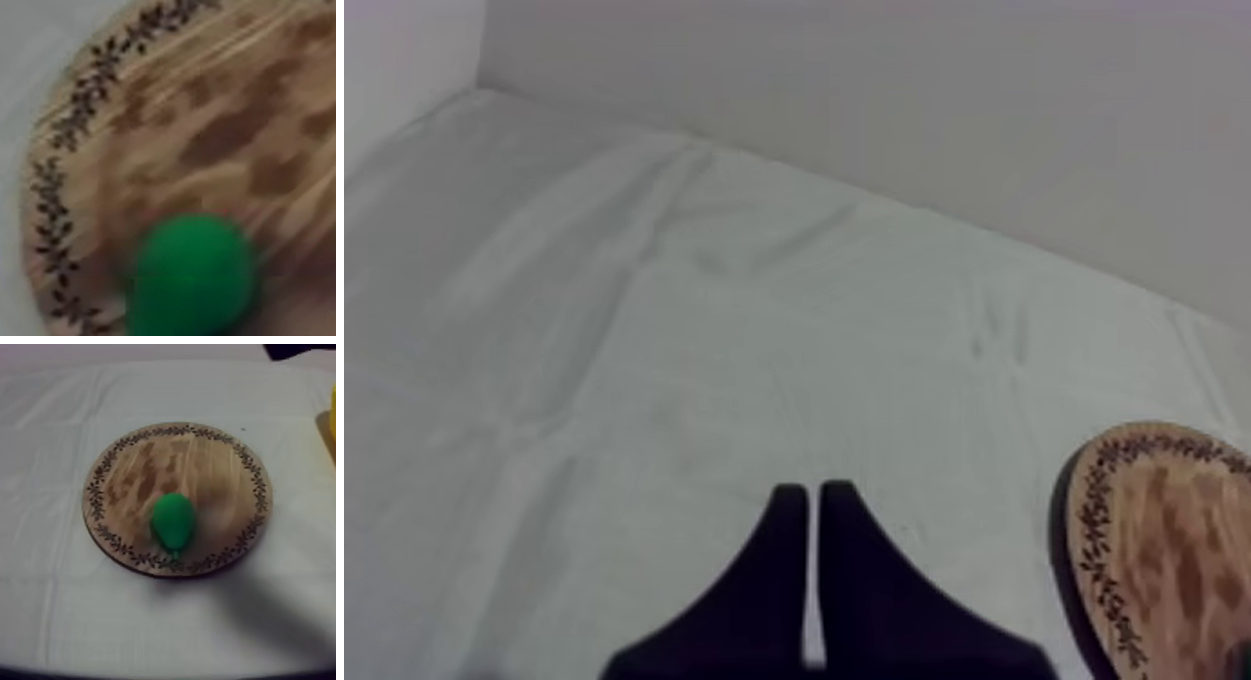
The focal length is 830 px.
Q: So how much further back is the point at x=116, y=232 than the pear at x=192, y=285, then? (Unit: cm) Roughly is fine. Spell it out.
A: Six centimetres
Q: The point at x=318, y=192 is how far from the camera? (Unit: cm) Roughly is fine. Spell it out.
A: Forty-six centimetres
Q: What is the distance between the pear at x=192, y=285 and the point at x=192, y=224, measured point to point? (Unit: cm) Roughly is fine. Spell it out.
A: Three centimetres
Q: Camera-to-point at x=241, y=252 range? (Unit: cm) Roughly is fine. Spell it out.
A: Forty-two centimetres
